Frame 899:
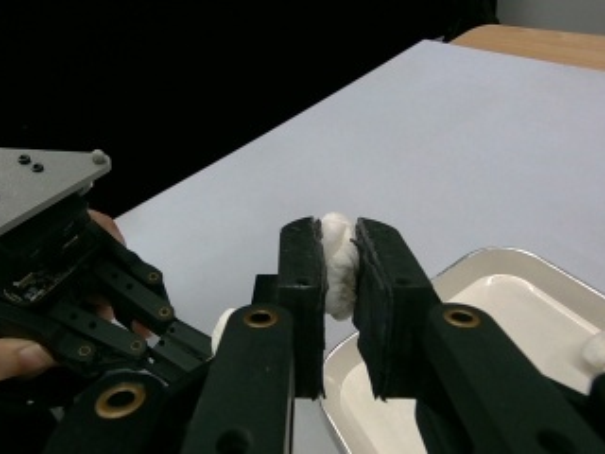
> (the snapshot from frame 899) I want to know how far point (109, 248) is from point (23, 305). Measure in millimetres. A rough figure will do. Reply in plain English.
I'd say 47 mm.
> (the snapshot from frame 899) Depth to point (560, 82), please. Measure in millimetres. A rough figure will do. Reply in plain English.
It's 383 mm away.
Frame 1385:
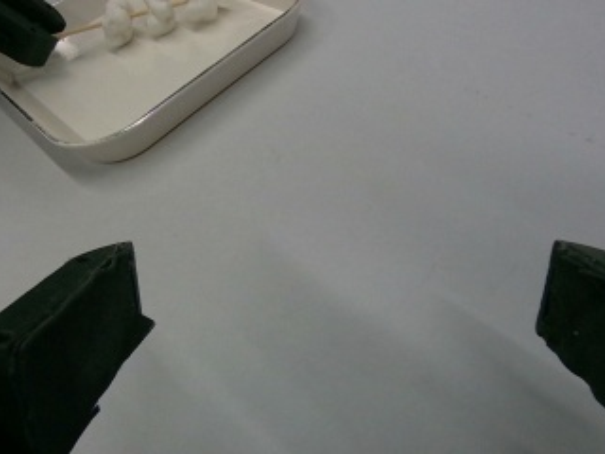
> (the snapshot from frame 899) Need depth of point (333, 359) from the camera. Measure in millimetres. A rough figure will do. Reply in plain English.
It's 239 mm away.
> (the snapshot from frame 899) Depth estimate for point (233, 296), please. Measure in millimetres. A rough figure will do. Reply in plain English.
I'd say 330 mm.
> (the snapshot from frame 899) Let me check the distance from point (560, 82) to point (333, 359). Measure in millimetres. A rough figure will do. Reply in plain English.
About 340 mm, straight-line.
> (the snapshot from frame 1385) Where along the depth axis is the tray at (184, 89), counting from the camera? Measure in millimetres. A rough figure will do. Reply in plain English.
Approximately 179 mm.
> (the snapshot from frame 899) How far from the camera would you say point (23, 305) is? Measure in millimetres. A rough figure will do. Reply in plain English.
197 mm or so.
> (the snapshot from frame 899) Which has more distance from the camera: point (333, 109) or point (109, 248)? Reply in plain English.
The more distant is point (333, 109).
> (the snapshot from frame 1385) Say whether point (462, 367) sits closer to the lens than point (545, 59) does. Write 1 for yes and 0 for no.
1
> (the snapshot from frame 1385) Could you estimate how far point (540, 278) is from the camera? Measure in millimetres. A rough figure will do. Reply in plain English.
Approximately 123 mm.
